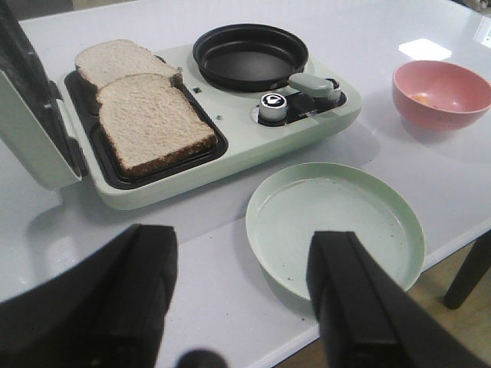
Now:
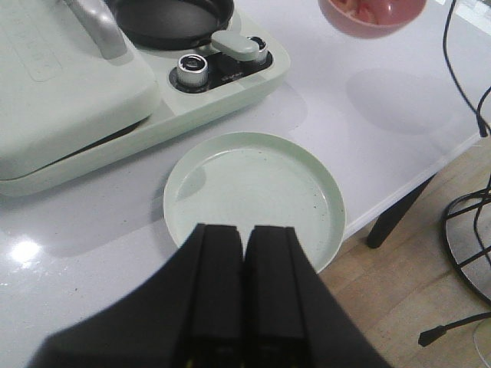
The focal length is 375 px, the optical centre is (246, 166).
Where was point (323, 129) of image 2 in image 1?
[396, 164]
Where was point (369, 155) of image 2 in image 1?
[446, 189]
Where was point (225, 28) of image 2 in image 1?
[301, 71]
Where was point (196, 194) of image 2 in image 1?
[274, 218]
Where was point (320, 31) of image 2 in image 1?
[389, 76]
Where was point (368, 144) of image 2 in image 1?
[445, 179]
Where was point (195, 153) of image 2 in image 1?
[273, 181]
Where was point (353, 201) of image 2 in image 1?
[432, 232]
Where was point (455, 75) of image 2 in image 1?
out of view
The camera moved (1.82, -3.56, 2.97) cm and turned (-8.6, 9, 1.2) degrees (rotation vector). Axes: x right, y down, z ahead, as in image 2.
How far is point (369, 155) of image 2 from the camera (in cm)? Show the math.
In image 1: (446, 189)
Lens distortion: small
Without the rotation = (446, 189) rotated by (8.6, -9, -1.2) degrees = (376, 129)
Shift in y = 129 − 155 = -26 px
Pixels from centre = 129 − 166 = -37 px
Depth = (focal length × move down − pixels from centre × move ahead) / shift = (375 × (-3.56) − (-37) × 2.97) / (-26) = (-1335 − (-109.89)) / (-26) = -1225.11 / (-26) = 47.1 cm
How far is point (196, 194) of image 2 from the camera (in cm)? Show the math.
In image 1: (274, 218)
Lens distortion: small
Without the rotation = (274, 218) rotated by (8.6, -9, -1.2) degrees = (215, 161)
Shift in y = 161 − 194 = -33 px
Pixels from centre = 161 − 166 = -5 px
Depth = (focal length × move down − pixels from centre × move ahead) / shift = (375 × (-3.56) − (-5) × 2.97) / (-33) = (-1335 − (-14.85)) / (-33) = -1320.15 / (-33) = 40.0 cm
